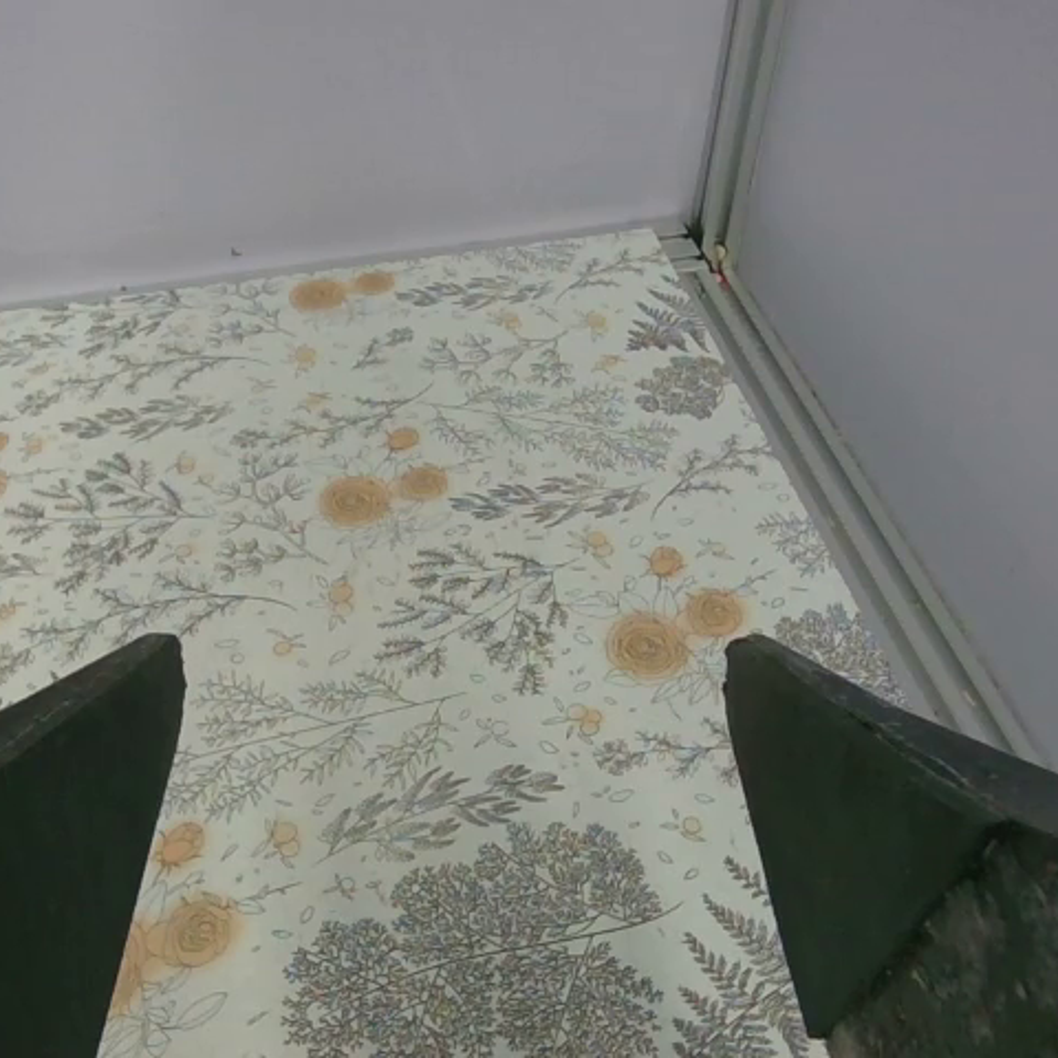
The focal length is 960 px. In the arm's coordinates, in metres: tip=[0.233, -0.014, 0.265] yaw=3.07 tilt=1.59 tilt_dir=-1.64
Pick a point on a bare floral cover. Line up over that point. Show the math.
Bare floral cover: at (404, 474)
Spot straight below the gripper: (485, 1055)
Error right in the image ≈ -0.042 m
Error up in the image ≈ 0.302 m
Image right, in the arm's axes = (cos(yaw), sin(yaw)) = (cos(3.07), sin(3.07)) = (-0.997, 0.072)
Image up, in the arm's axes = (-sin(yaw), cos(yaw)) = (-0.072, -0.997)
Move = error right * image right + error up * image up = -0.042 * (-0.997, 0.072) + 0.302 * (-0.072, -0.997) = (0.020, -0.304) m
New position = tip + move = (0.233, -0.014) + (0.020, -0.304) = (0.253, -0.318) m
Length of the move = sqrt(0.020^2 + (-0.304)^2) = 0.305 m
Already lined up (within 0.02 m)? 0.305 >= 0.02, so no
